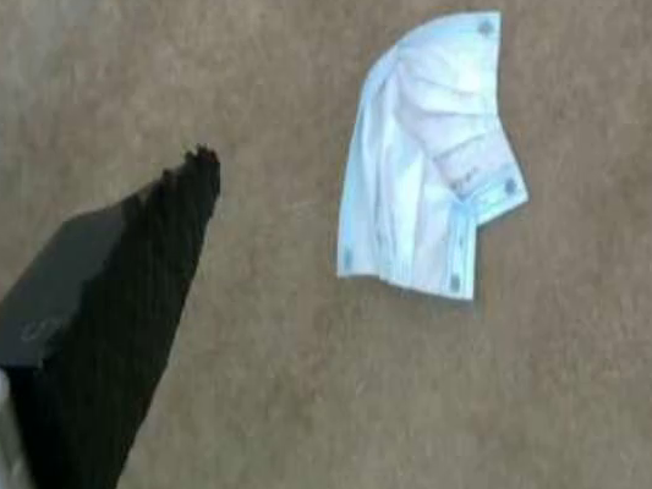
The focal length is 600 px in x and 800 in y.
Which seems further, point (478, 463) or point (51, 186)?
point (51, 186)

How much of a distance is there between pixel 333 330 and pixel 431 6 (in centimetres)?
15.0

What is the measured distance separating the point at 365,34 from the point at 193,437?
19.8 centimetres

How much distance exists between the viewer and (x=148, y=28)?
0.40 metres

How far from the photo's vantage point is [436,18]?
0.33 m

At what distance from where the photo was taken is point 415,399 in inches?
12.38

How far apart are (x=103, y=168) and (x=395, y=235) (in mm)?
196

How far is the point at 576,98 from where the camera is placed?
0.998ft

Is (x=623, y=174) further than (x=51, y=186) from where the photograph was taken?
No

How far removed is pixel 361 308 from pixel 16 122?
26.3 cm

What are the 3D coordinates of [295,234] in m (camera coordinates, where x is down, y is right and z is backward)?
(-0.005, -0.016, -0.346)

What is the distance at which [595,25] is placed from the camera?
30.5 centimetres

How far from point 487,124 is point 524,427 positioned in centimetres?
12.2

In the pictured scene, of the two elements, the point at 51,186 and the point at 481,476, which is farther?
the point at 51,186

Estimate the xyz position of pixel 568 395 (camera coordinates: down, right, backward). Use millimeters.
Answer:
(57, 122, -290)

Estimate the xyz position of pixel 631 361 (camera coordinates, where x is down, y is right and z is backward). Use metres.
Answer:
(0.044, 0.152, -0.282)

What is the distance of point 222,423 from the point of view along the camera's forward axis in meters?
0.35

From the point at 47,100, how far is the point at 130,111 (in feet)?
0.23

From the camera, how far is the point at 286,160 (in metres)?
0.35

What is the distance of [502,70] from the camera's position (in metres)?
0.32

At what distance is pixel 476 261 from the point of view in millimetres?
311
